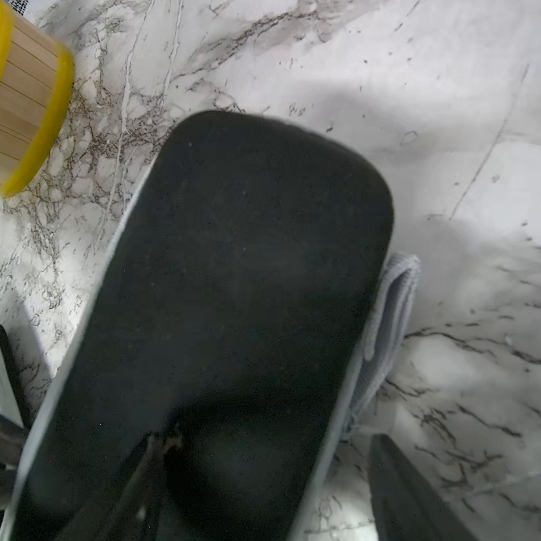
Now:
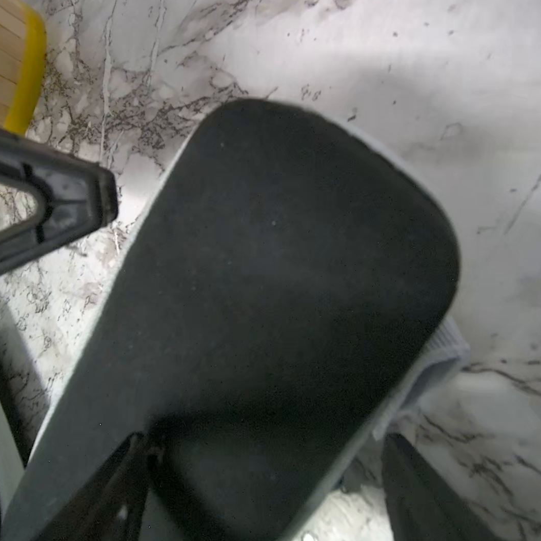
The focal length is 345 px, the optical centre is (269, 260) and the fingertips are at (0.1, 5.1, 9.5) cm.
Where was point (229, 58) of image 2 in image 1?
[231, 83]
